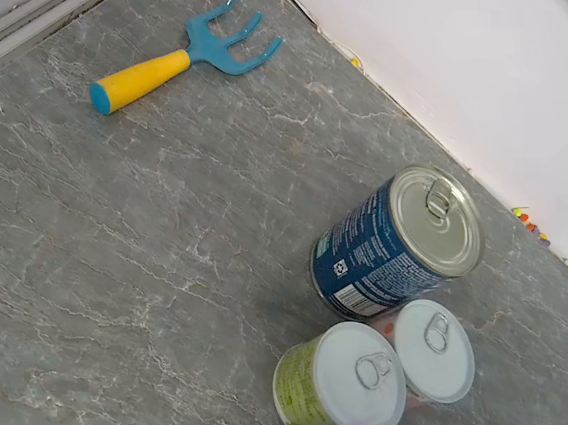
<question>Tell me the distance from the viewpoint to the tall can at (x=404, y=241).</question>
<answer>32.3 centimetres</answer>
<question>Quick one: is the tall can at (x=404, y=241) under 4.9 centimetres wide? True or false?</question>
<answer>false</answer>
